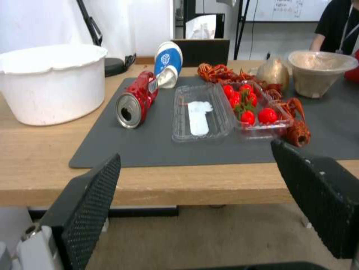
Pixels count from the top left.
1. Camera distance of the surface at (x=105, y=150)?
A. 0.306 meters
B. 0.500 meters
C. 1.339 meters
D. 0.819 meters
A.
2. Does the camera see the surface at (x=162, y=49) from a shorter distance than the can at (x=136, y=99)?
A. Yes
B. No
B.
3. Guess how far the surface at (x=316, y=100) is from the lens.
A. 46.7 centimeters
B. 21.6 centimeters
A.
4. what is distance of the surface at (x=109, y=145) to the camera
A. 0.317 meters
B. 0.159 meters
A.
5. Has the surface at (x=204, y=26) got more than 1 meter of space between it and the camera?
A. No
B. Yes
A.
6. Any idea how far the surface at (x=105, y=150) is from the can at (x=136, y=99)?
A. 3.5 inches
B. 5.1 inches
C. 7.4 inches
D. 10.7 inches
A.
